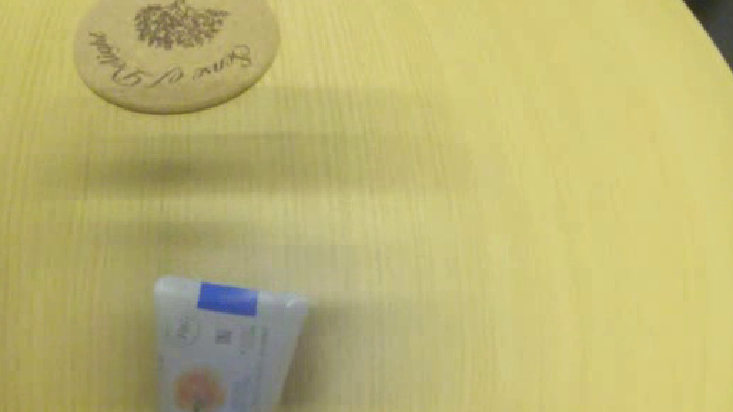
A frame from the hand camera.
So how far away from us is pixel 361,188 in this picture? ~17.6 cm.
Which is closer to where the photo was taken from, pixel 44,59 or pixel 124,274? Pixel 124,274.
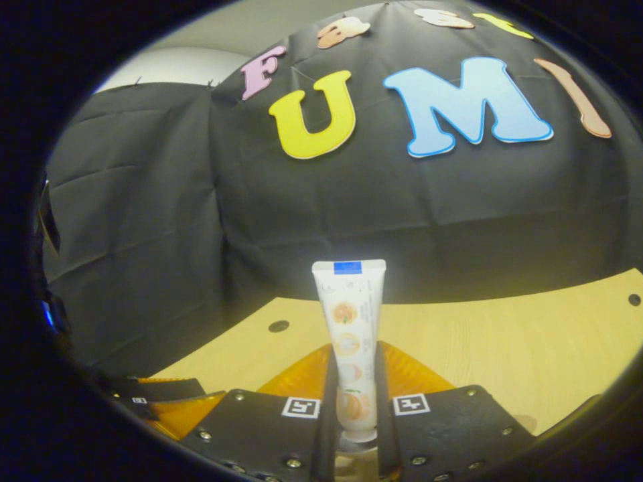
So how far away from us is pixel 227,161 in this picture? ~80.9 cm.
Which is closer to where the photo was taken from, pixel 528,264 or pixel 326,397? Pixel 326,397.
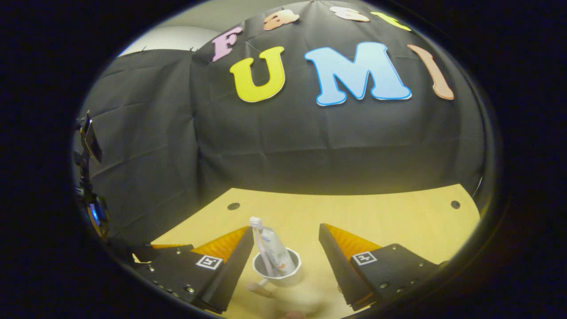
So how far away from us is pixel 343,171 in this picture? ~51.7 cm.
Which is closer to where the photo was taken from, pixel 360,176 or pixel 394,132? Pixel 394,132.
